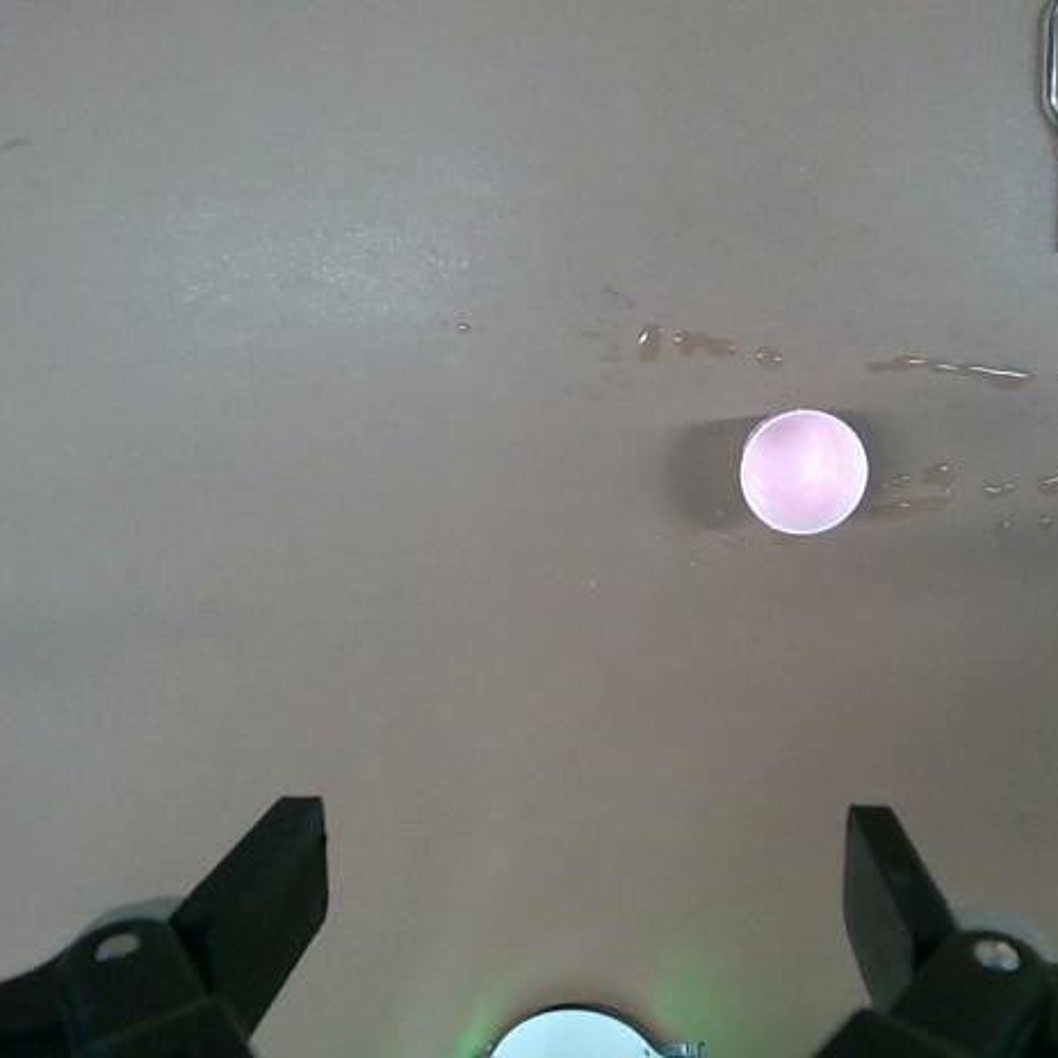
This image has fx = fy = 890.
**Question:** Set the gripper width for the cup: how wide is it? [m]
**Answer:** 0.081 m

**Question:** What's the depth of the cup in this frame? [m]
**Answer:** 0.588 m

